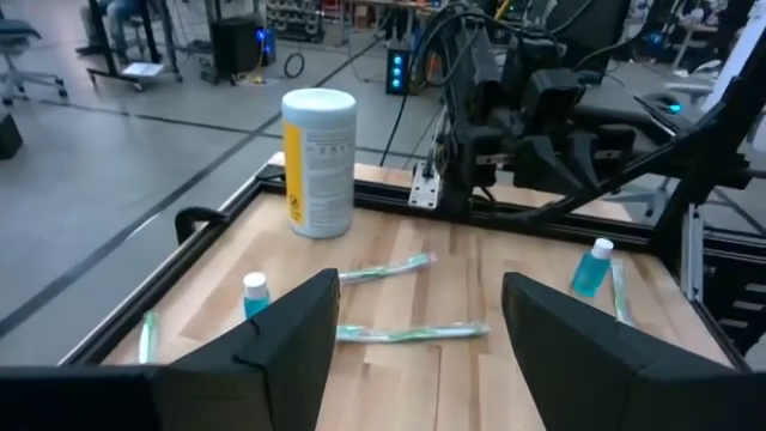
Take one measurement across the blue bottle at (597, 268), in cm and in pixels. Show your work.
True span ≈ 3.9 cm
Edge pixels: (581, 260), (607, 273)
Span in pixels = √((607 − 581)² + (273 − 260)²) = 29 px
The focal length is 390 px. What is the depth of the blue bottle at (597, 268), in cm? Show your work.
Depth = focal length × true span ÷ span in pixels = 390 × 3.9 ÷ 29 = 52.4 cm
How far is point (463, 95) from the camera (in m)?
0.598
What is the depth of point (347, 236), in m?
0.638
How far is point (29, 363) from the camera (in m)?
1.327
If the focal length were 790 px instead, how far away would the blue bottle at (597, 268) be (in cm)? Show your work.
Depth = focal length × true span ÷ span in pixels = 790 × 3.9 ÷ 29 = 106.2 cm
